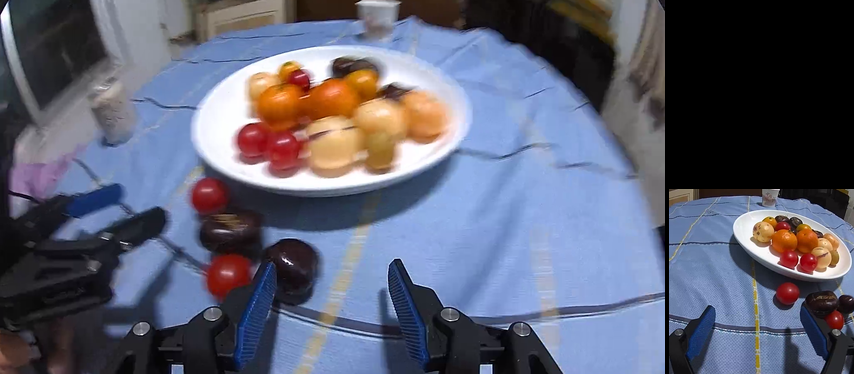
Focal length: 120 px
The paper cup seen at <770, 196> or the smaller dark fruit seen at <846, 303>: which one is nearer the camera?
=> the smaller dark fruit
What is the distance between the camera and the small red tomato seen at <835, 319> (millimeters)?
=> 125 mm
Is it the case that the big dark brown fruit seen at <821, 303> is closer to the camera than the white oval plate seen at <743, 230>?
=> yes
Guess how far the spot at <729, 273> is from the lens. Measure in millimeters.
=> 183 mm
What's the length of the vector from the smaller dark fruit seen at <846, 303> to the big dark brown fruit seen at <821, 303> (millimeters)?
=> 51 mm
How far from the paper cup seen at <770, 196> is the white oval plate seen at <743, 230> (millimeters)?
=> 286 mm
